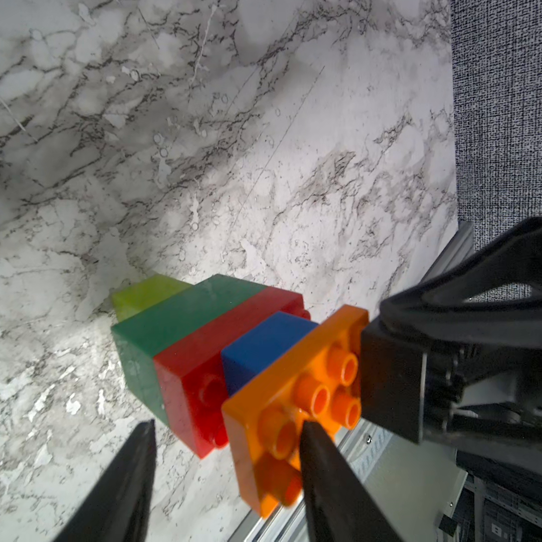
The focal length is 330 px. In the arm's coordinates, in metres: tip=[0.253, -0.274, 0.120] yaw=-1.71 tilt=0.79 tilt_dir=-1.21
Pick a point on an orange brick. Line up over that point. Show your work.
Orange brick: pixel (309, 383)
Where the gripper would land: (202, 422)
Error right in the picture ≈ 0.009 m
Error up in the picture ≈ 0.021 m
Picture right, in the arm's axes = (cos(yaw), sin(yaw)) = (cos(-1.71), sin(-1.71)) = (-0.139, -0.990)
Picture up, in the arm's axes = (-sin(yaw), cos(yaw)) = (0.990, -0.139)
Move = error right * picture right + error up * picture up = 0.009 * (-0.139, -0.990) + 0.021 * (0.990, -0.139) = (0.020, -0.012) m
Target = tip + move = (0.253, -0.274) + (0.020, -0.012) = (0.273, -0.286) m
Distance to move = sqrt(0.020^2 + (-0.012)^2) = 0.023 m
Already lined up (within 0.02 m)? 0.023 >= 0.02, so no
